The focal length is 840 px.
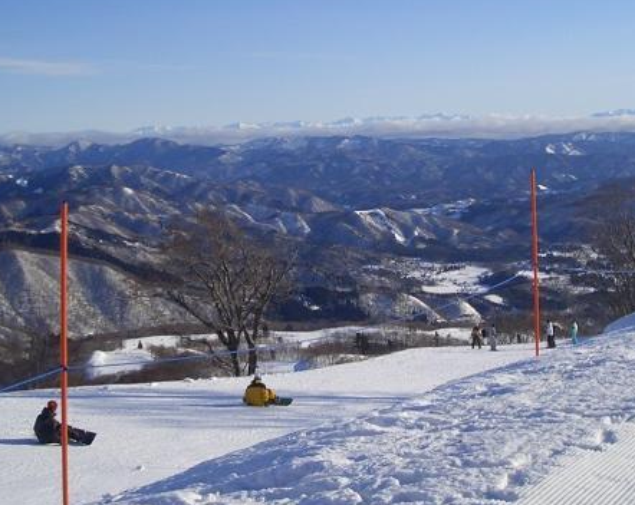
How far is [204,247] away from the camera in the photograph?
34.4 m

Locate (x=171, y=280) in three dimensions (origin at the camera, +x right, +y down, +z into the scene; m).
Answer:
(-6.74, 1.29, 38.83)

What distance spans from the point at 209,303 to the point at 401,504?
99.5ft

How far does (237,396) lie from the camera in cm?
2158

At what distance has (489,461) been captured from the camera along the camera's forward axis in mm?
7484

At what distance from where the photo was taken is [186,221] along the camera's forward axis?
36.0m

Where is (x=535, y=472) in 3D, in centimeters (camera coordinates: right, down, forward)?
(180, 182, 702)

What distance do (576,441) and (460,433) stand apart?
53.2 inches

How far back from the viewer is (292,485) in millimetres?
7646

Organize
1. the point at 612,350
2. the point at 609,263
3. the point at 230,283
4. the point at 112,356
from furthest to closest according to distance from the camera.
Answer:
the point at 112,356, the point at 609,263, the point at 230,283, the point at 612,350

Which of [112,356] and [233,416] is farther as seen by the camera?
[112,356]

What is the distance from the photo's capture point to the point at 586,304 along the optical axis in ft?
215

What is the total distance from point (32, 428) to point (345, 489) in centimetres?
1224

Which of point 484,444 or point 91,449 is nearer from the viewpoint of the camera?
point 484,444

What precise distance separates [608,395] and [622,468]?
2870 mm

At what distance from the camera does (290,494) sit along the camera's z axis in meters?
7.38

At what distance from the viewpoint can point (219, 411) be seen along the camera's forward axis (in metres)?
19.3

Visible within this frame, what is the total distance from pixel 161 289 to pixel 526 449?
3024cm

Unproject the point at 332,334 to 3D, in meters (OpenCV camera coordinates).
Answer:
(1.25, 6.80, 69.48)

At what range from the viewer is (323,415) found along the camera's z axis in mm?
17865

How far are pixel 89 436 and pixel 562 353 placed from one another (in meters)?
8.70

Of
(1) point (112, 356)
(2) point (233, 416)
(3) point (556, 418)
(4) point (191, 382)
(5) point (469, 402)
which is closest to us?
(3) point (556, 418)

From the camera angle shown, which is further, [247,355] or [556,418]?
[247,355]
